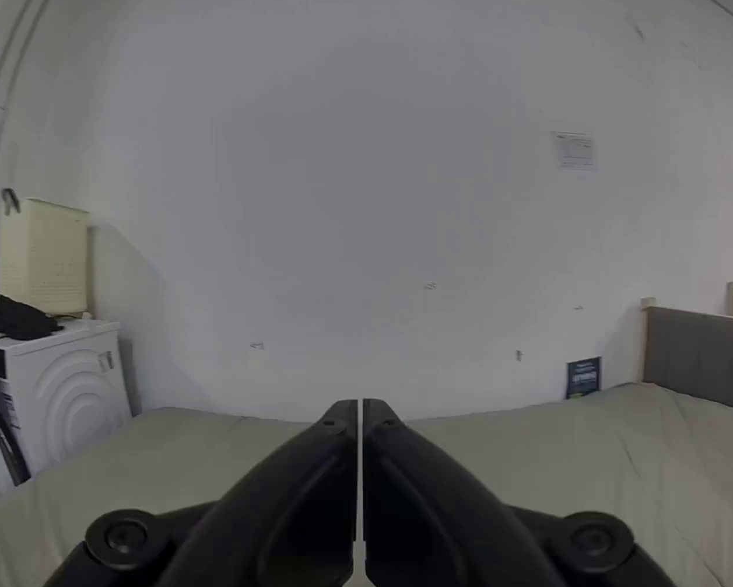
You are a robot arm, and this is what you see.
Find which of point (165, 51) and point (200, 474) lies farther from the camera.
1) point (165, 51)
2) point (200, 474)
1
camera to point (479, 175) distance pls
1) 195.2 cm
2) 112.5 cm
2
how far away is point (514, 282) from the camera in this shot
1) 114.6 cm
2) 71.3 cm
1
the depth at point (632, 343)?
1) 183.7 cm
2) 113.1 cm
2
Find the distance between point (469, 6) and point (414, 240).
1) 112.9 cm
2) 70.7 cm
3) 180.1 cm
1
